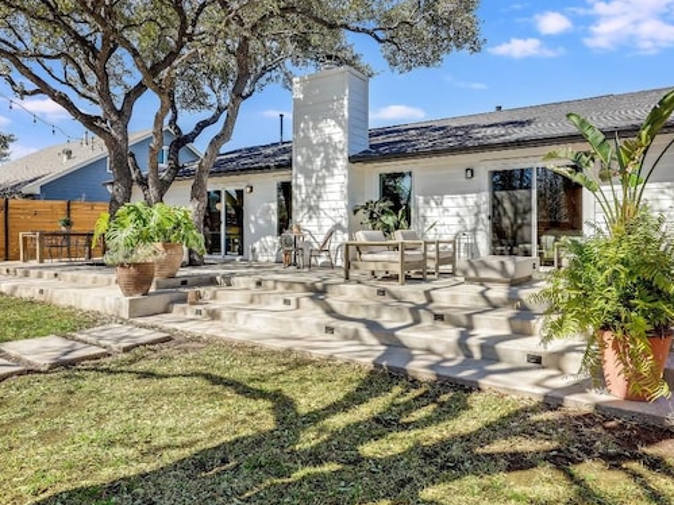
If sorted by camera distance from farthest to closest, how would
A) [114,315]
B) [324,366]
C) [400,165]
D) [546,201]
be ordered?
[400,165] > [546,201] > [114,315] > [324,366]

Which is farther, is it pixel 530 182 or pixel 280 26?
pixel 280 26

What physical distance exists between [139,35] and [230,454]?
42.4 ft

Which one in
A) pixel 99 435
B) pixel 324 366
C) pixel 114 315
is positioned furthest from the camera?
pixel 114 315

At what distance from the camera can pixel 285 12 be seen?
10.4 meters

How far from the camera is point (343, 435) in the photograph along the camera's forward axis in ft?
10.6

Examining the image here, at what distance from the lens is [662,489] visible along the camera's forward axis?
254 centimetres

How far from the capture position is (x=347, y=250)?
7781 mm

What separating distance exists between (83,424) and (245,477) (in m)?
1.49

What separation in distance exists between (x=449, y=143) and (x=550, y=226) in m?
2.62

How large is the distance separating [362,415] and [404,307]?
8.52ft

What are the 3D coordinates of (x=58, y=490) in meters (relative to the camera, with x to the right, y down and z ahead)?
(-1.49, 1.28, 2.61)

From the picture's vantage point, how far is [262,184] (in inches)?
509

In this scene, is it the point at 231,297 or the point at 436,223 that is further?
the point at 436,223

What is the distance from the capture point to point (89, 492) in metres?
2.59

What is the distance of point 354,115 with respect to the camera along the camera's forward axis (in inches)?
440

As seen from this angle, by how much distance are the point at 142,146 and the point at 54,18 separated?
1443 cm

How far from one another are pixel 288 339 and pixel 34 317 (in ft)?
13.6

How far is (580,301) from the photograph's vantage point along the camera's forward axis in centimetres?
367

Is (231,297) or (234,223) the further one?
(234,223)

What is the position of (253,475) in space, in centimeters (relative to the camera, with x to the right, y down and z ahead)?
(-47, 127, 274)

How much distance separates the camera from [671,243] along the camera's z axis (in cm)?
360

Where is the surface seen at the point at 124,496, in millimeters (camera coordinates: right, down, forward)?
(-1116, 1282, 2555)
